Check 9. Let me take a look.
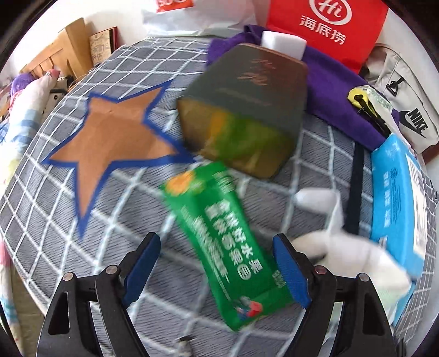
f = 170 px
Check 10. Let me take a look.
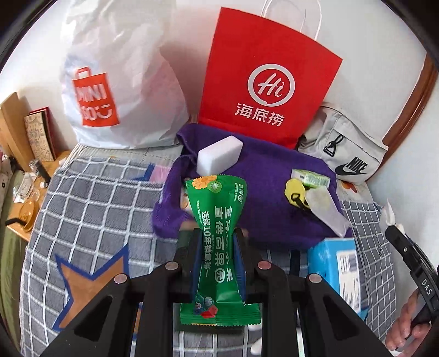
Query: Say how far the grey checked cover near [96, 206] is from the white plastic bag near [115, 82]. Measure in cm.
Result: 18.3
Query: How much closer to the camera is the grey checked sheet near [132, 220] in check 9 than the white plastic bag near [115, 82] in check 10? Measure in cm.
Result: 3.5
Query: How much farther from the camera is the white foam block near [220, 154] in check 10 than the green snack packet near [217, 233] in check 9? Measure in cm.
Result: 15.2
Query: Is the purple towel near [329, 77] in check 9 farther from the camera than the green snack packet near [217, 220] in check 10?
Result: Yes
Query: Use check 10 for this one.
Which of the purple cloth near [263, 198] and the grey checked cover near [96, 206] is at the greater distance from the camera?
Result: purple cloth
